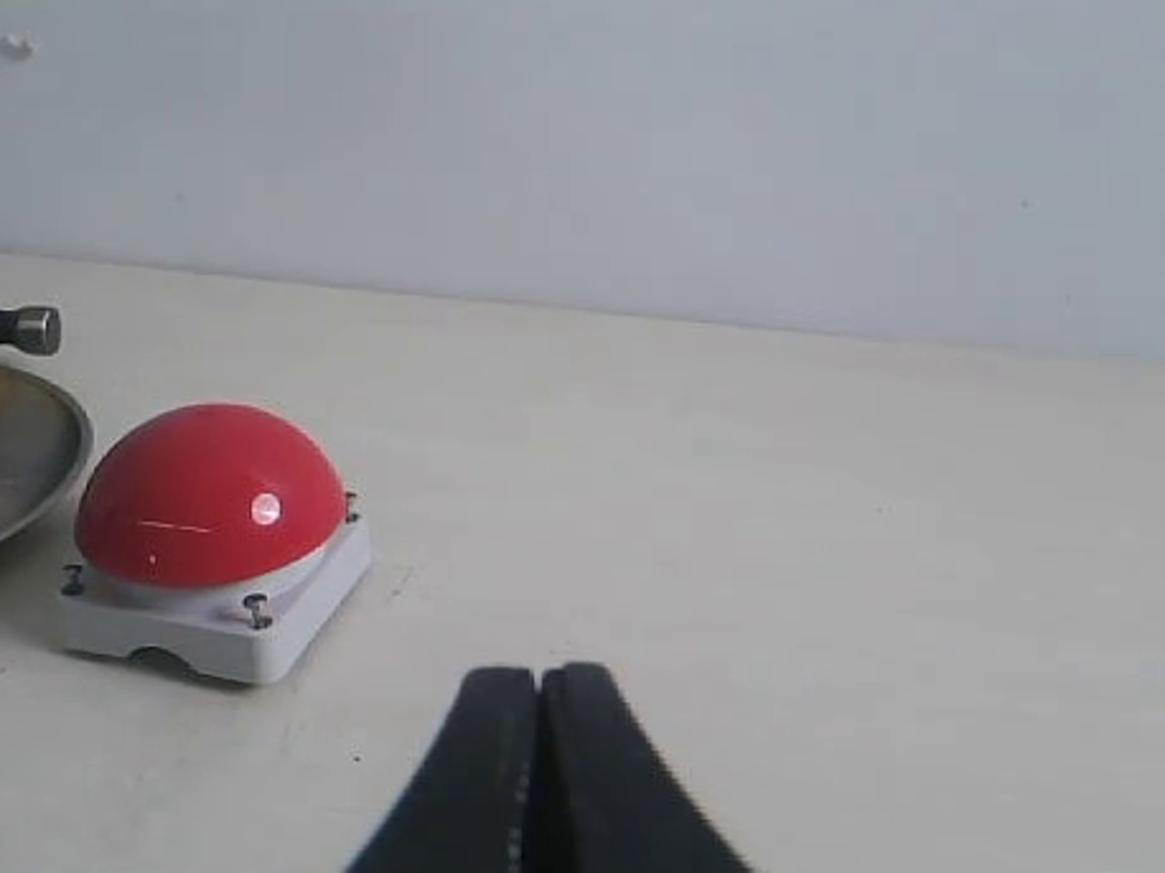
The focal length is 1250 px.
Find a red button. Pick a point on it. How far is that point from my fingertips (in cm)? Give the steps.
Where the fingertips would meet: at (541, 762), depth: about 12.0 cm
Red button: at (214, 495), depth: about 42.3 cm
Forward = object depth - fingertip depth = 42.3 - 12.0 = 30.3 cm
Right of the fingertips: about -10.6 cm
Down from the fingertips: about -0.5 cm
Total distance = sqrt(forward^2 + right^2 + down^2) = sqrt(30.3^2 + (-10.6)^2 + (-0.5)^2) = 32.1 cm
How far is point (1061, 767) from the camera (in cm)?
39.8
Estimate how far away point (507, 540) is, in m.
0.509
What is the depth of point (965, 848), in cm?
36.8
